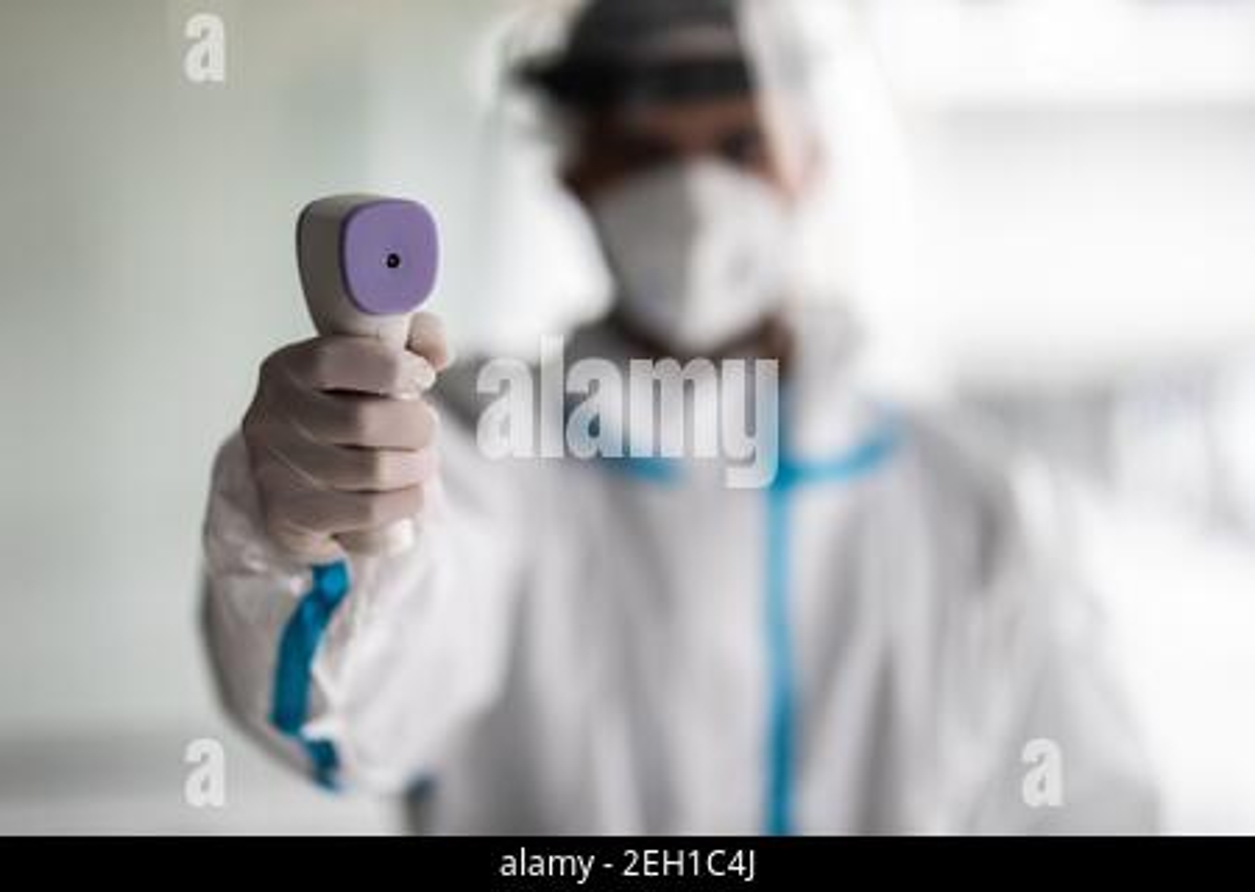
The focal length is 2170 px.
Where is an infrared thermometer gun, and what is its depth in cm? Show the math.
Position in the image: (366, 291)
Edge pixels: (363, 196), (380, 553)
Size in pixels = sqrt((380 - 363)^2 + (553 - 196)^2) = 357 px
Real size: about 14.8 cm
Depth = focal length * real size / size in pixels = 2170 * 14.8 / 357 = 90.0 cm
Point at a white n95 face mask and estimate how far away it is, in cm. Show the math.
Position in the image: (695, 252)
Edge pixels: (606, 193), (776, 305)
Size in pixels = sqrt((776 - 606)^2 + (305 - 193)^2) = 204 px
Real size: about 12.8 cm
Depth = focal length * real size / size in pixels = 2170 * 12.8 / 204 = 136.2 cm
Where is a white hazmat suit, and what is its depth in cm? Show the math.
Position in the image: (693, 639)
Edge pixels: (207, 623), (1103, 648)
Size in pixels = sqrt((1103 - 207)^2 + (648 - 623)^2) = 896 px
Real size: about 58.2 cm
Depth = focal length * real size / size in pixels = 2170 * 58.2 / 896 = 141.0 cm
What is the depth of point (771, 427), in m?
1.444
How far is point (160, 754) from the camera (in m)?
1.175
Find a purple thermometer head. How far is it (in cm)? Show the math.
Position in the image: (389, 257)
Edge pixels: (386, 313), (391, 199)
Size in pixels = sqrt((391 - 386)^2 + (313 - 199)^2) = 114 px
Real size: about 4.7 cm
Depth = focal length * real size / size in pixels = 2170 * 4.7 / 114 = 89.5 cm
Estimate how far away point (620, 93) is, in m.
1.418
